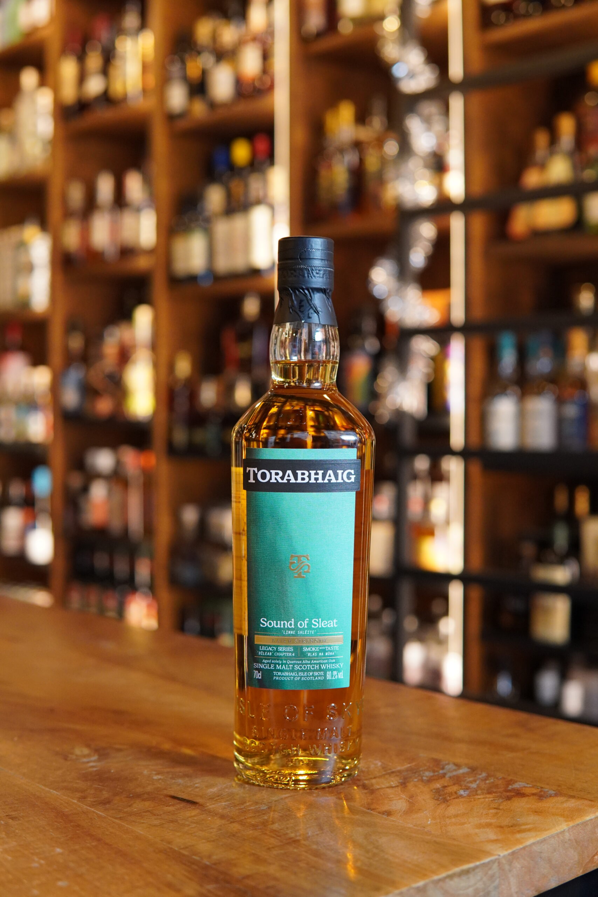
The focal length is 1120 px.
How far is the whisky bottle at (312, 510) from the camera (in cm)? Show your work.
Edge pixels: (305, 236), (301, 788)
True size ≈ 30.3 cm
Apparent size = √((305 - 301)² + (788 - 236)²) = 552 px
Depth = focal length · true size / apparent size = 1120 · 30.3 / 552 = 61.5 cm
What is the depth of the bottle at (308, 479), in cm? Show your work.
Edge pixels: (301, 236), (301, 788)
True size ≈ 30.3 cm
Apparent size = 788 - 236 = 552 px
Depth = focal length · true size / apparent size = 1120 · 30.3 / 552 = 61.5 cm
